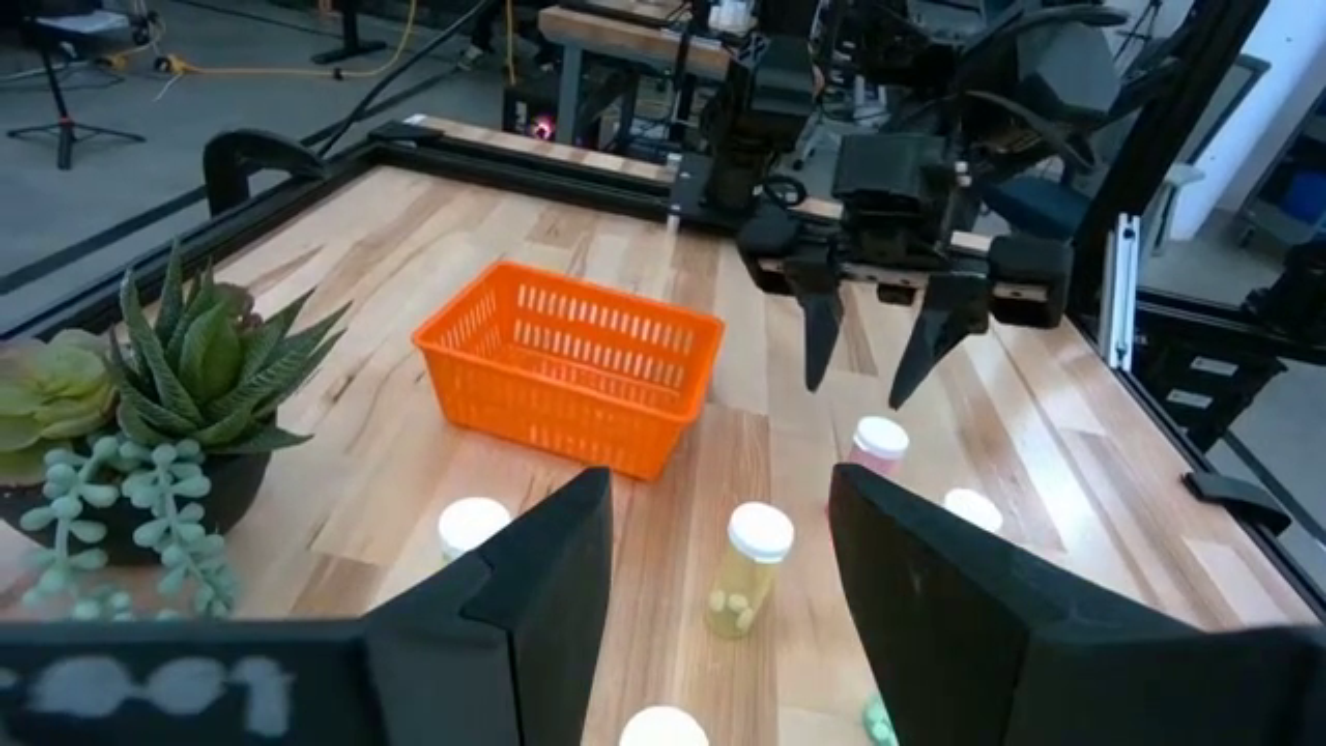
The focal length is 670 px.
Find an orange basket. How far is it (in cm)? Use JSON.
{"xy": [568, 361], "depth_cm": 44.5}
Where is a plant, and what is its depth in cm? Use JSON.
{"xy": [56, 392], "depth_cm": 23.8}
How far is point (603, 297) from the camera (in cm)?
42.5
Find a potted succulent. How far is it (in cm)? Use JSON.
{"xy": [139, 434], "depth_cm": 23.3}
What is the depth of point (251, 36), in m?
4.005
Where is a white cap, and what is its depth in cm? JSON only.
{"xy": [761, 531], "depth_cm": 27.0}
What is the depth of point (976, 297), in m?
0.358
